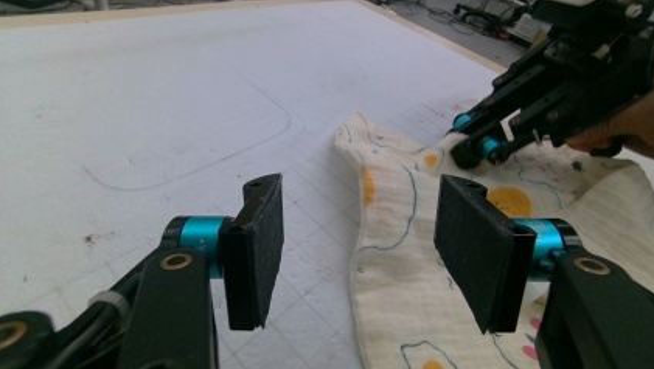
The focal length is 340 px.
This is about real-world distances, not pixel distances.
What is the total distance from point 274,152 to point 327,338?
132 millimetres

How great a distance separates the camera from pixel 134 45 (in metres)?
0.306

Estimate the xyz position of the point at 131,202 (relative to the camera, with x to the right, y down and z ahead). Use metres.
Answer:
(-0.108, 0.010, 0.185)

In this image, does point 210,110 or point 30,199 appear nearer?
point 30,199

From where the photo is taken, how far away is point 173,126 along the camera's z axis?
0.238m

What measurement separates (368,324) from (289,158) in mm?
124

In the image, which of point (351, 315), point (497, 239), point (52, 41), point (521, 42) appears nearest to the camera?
point (497, 239)

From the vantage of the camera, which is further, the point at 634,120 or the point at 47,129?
the point at 634,120

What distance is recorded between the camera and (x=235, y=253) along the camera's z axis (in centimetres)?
7.1

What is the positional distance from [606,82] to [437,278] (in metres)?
0.166

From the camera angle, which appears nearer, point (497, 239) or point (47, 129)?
point (497, 239)

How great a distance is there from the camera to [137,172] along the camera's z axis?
0.659ft

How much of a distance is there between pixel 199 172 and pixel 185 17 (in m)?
0.254

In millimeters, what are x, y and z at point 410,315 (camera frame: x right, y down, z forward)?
(43, 67, 172)

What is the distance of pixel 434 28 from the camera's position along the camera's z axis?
9.117ft

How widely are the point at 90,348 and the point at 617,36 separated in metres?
0.297

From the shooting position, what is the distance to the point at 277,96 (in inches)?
11.60

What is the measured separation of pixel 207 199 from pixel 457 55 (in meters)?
0.427

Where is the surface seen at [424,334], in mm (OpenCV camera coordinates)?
(48, 74, 166)

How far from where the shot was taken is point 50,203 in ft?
0.571

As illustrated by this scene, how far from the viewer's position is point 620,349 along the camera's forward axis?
48 millimetres

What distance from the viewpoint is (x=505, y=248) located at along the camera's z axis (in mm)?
69

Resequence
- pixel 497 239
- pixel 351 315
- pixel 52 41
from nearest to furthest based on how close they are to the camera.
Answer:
pixel 497 239 → pixel 351 315 → pixel 52 41
